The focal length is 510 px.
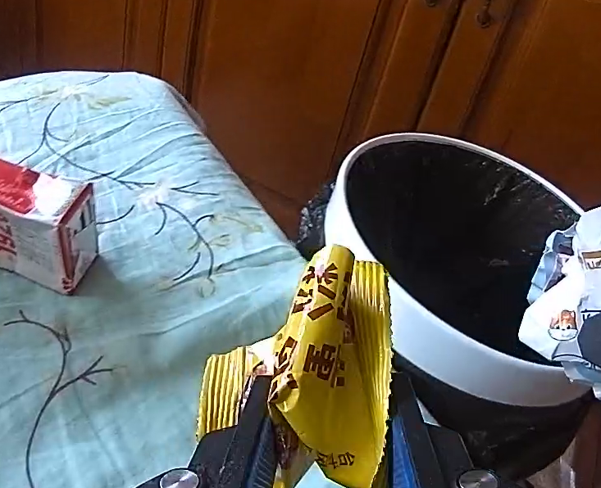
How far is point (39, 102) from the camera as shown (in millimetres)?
334

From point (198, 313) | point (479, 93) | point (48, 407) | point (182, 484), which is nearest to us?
point (182, 484)

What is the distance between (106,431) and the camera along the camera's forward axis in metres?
0.178

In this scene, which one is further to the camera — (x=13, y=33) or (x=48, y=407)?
(x=13, y=33)

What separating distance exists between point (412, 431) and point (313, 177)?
74.6 centimetres

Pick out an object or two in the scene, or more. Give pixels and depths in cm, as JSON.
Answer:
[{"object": "teal floral tablecloth", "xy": [21, 377], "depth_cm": 18.4}, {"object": "bin", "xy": [480, 368], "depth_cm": 20.8}, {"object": "red-and-white carton", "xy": [15, 227], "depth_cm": 19.9}, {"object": "yellow snack wrapper", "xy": [330, 368], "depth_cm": 10.2}]

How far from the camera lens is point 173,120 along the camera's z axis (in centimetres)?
33.6

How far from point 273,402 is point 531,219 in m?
0.318

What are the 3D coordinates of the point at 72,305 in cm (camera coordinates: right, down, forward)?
(-10.6, 2.8, 21.8)

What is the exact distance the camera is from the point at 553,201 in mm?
339

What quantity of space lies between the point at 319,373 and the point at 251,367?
0.023 metres

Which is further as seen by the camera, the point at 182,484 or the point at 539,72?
the point at 539,72

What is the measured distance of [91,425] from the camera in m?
0.178

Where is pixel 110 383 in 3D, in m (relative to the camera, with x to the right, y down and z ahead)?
(-0.079, 0.057, 0.193)

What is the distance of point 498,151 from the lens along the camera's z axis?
0.646 meters

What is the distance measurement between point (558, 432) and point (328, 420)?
22.1cm

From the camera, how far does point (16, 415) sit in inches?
6.78

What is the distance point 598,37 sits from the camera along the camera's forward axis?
0.499 metres
